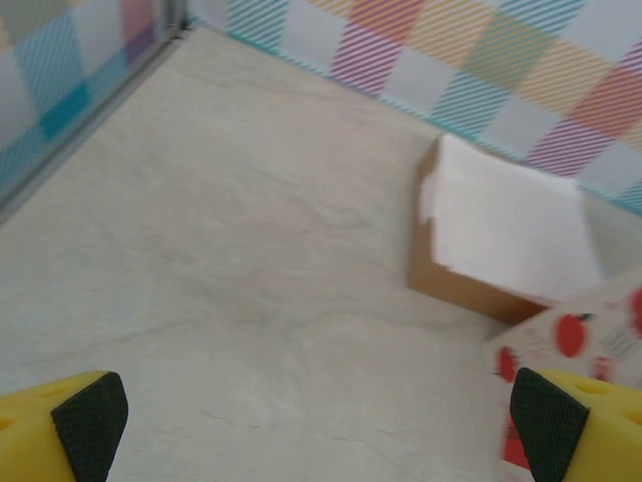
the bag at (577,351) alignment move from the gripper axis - Right by 20.5 cm, down by 13.9 cm
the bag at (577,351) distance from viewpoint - 30.5 cm
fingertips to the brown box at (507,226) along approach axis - 33.1 cm
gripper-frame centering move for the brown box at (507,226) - Right by 21.3 cm, down by 10.3 cm
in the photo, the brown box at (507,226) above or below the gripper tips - Above
